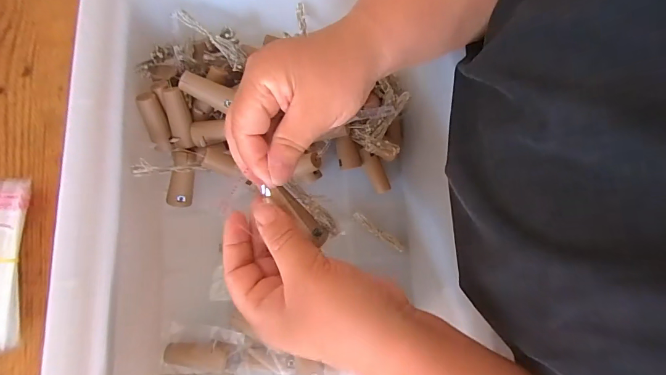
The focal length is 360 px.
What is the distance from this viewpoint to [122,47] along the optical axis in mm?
288

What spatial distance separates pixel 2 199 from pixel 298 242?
8.42 inches

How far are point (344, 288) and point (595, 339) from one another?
0.377 feet

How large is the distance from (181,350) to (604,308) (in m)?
0.30

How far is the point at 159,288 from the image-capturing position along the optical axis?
1.070ft

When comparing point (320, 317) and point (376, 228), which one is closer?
point (320, 317)

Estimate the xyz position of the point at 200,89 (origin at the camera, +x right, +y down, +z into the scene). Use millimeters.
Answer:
(-108, -80, 299)

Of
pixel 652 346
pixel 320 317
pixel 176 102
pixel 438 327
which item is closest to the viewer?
pixel 652 346

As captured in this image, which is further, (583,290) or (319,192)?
(319,192)

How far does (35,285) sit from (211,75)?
0.20 meters

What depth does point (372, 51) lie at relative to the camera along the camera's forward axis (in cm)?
21.8

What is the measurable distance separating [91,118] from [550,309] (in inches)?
11.54

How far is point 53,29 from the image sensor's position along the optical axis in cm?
28.3

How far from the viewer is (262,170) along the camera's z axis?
22.8 centimetres

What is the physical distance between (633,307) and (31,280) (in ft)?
1.12

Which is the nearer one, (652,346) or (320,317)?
(652,346)

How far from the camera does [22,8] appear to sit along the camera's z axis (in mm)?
284

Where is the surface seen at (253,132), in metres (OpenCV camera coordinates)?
(-0.048, -0.033, 0.219)

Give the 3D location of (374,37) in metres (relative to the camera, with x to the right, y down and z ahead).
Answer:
(0.024, -0.088, 0.215)

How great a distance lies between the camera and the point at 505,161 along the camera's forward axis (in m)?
0.20

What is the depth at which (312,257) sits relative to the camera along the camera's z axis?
203mm

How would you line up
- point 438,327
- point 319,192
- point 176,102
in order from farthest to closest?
point 319,192
point 176,102
point 438,327

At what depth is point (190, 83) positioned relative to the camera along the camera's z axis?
0.30 meters
